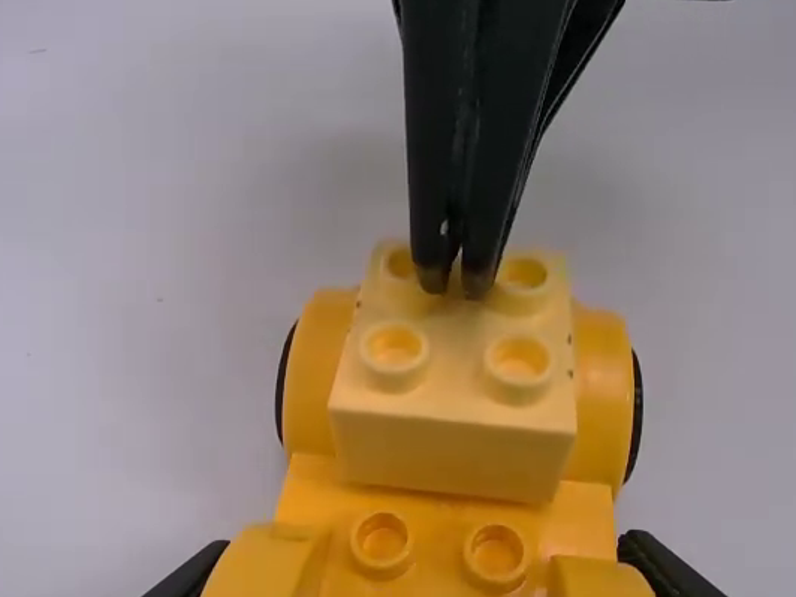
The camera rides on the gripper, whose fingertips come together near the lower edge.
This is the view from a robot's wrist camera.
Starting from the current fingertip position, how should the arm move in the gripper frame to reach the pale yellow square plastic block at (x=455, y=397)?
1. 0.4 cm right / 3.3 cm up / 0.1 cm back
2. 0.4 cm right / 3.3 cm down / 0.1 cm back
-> 1
